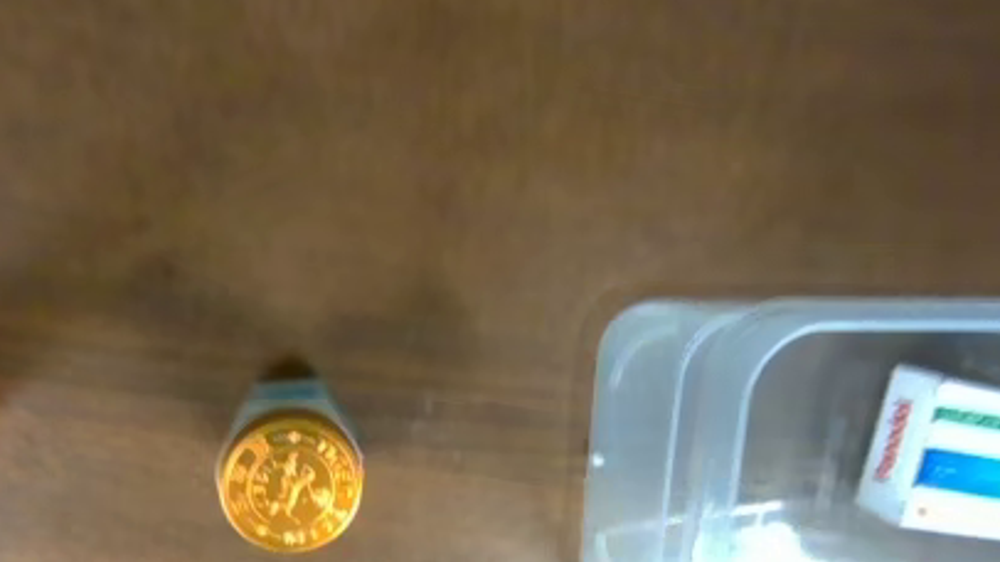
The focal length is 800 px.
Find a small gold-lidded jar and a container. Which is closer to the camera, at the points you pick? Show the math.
Small gold-lidded jar: pixel (291, 464), depth: about 21.8 cm
Container: pixel (740, 385), depth: about 17.2 cm
Depths: 17.2 < 21.8
Closer: container
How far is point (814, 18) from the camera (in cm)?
26.7
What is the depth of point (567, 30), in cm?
25.9
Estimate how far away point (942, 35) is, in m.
0.273
